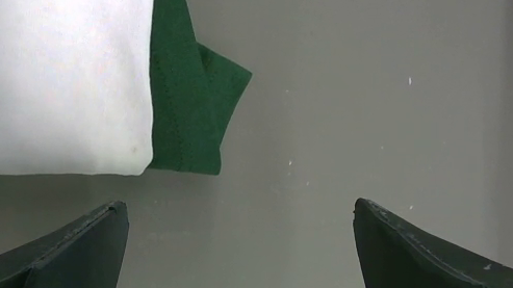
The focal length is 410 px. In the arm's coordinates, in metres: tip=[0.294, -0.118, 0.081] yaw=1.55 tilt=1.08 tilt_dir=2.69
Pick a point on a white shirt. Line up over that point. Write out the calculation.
White shirt: pixel (23, 31)
Going straight down, the gripper lands at: (158, 201)
Gap right in the picture ≈ -0.068 m
Gap up in the picture ≈ 0.061 m
Picture right, in the arm's axes = (cos(yaw), sin(yaw)) = (cos(1.55), sin(1.55)) = (0.021, 1.000)
Picture up, in the arm's axes = (-sin(yaw), cos(yaw)) = (-1.000, 0.021)
Move = gap right × picture right + gap up × picture up = -0.068 × (0.021, 1.000) + 0.061 × (-1.000, 0.021) = (-0.062, -0.067) m
New position = tip + move = (0.294, -0.118) + (-0.062, -0.067) = (0.232, -0.185) m
Distance to move = √((-0.062)² + (-0.067)²) = 0.091 m
Lined up before the move (within 0.02 m)? 0.091 ≥ 0.02, so no
